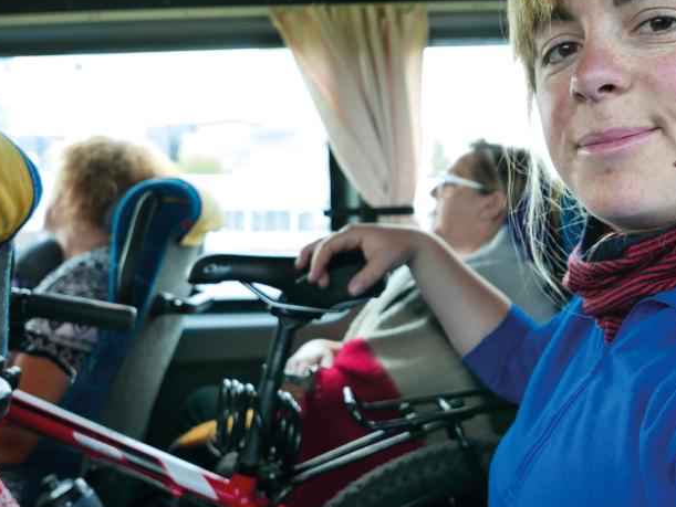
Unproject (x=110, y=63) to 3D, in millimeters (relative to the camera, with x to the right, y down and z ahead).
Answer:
(-973, -813, 2917)

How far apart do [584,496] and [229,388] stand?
833 millimetres

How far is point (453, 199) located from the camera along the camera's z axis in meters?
2.17

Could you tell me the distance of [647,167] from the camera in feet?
1.97

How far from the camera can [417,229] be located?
47.0 inches

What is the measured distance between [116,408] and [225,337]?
953 millimetres

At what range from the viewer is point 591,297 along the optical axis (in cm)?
75

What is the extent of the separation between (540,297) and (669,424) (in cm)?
131

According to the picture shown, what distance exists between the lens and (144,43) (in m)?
2.90

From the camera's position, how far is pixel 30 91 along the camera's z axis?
9.54ft

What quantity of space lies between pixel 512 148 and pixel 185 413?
1564mm

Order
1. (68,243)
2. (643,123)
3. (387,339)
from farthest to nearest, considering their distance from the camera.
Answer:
(68,243) → (387,339) → (643,123)

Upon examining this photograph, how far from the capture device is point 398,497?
4.34 ft

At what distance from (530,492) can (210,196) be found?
1557 mm

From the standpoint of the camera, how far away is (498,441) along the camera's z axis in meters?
1.41

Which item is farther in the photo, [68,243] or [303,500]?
[68,243]

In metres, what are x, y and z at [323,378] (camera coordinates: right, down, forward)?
(-0.04, 0.31, 1.73)

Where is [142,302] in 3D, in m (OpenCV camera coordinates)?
(-0.50, 0.13, 1.76)

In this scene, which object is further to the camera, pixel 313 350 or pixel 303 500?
pixel 313 350

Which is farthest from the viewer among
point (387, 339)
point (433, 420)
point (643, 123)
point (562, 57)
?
point (387, 339)

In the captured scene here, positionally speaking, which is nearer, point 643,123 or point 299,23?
point 643,123

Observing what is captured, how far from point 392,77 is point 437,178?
3.03ft

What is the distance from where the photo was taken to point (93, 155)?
2.09m
